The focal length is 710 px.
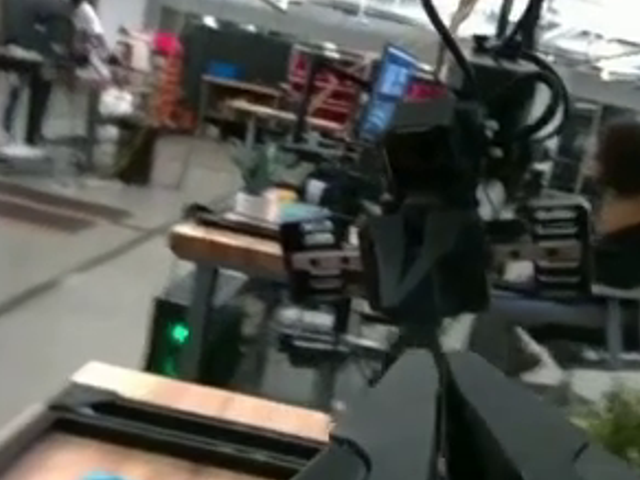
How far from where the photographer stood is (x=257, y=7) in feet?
17.912

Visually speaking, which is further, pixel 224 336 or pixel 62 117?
pixel 62 117

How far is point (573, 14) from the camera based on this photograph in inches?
194.72

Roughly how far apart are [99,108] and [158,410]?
530.9 cm

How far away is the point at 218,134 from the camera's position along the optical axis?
5695mm

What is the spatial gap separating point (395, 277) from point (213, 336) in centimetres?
181.2

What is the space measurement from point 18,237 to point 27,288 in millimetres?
867

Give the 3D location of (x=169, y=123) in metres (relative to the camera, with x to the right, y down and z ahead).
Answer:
(-1.160, -0.906, 5.734)

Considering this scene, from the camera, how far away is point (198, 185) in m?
5.766

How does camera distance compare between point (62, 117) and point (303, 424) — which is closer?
point (303, 424)

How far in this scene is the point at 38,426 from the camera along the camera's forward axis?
0.770 meters

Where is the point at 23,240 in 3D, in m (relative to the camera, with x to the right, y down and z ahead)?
(-1.728, 0.005, 4.333)

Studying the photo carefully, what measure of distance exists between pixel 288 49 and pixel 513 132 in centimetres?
525.0

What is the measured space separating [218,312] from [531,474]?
2.137 m

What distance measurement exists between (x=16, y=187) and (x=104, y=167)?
0.696m

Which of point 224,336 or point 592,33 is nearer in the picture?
point 224,336

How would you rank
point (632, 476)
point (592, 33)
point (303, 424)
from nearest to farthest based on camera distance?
point (632, 476) → point (303, 424) → point (592, 33)

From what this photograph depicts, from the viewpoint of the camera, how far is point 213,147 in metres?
5.710

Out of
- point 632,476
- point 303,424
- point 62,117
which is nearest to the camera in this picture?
point 632,476

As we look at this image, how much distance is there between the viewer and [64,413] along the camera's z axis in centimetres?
79.8

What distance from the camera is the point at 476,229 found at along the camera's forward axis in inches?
16.74

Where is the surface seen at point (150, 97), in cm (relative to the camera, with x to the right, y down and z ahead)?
(-130.4, -110.4, 570.6)

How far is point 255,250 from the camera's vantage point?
71.22 inches
